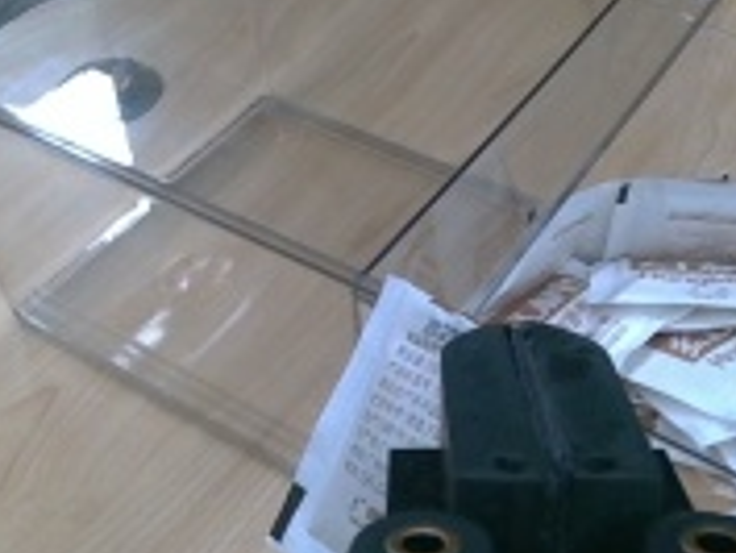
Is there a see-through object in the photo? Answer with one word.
Yes
What's the camera's distance to the spot at (64, 139)? Reply in plain English.
The spot at (64, 139) sits 228 mm from the camera.
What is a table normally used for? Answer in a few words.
Putting things on
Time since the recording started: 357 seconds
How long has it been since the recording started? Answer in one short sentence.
It has been 357 seconds since the recording started.
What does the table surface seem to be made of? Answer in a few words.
Light wood or wood-look laminate
